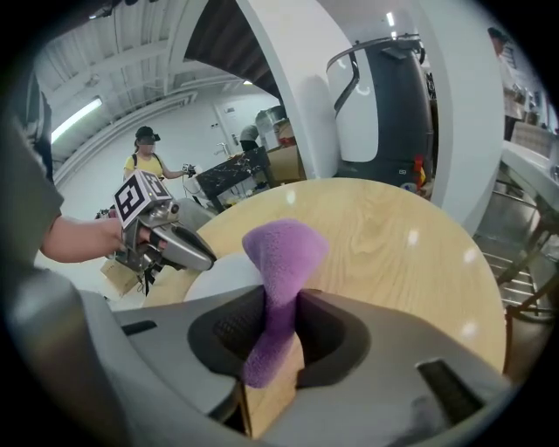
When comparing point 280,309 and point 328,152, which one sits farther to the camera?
point 328,152

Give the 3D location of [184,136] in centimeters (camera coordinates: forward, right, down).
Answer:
(223.8, -209.1, -187.5)

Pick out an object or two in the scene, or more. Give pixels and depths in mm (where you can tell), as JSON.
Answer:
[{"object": "dark-and-white chair", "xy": [384, 96]}, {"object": "purple cloth", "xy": [284, 249], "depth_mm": 100}]

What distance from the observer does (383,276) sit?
119mm

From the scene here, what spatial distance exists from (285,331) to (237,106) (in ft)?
13.893

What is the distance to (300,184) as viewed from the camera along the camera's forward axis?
0.381m

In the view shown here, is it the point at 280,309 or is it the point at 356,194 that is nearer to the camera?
the point at 280,309

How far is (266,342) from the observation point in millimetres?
84

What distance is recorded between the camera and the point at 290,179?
3.484 feet

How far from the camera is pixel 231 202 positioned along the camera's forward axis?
143.6 centimetres

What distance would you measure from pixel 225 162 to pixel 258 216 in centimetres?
55.6

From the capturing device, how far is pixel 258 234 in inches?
4.40

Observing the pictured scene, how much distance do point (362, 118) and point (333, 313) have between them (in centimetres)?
104.4

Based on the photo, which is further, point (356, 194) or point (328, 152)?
point (328, 152)

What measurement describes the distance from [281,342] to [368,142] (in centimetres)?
106.4

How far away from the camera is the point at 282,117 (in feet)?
5.476

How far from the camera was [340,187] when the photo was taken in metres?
0.296

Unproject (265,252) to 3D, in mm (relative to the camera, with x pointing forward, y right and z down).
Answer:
(103, -11, 25)
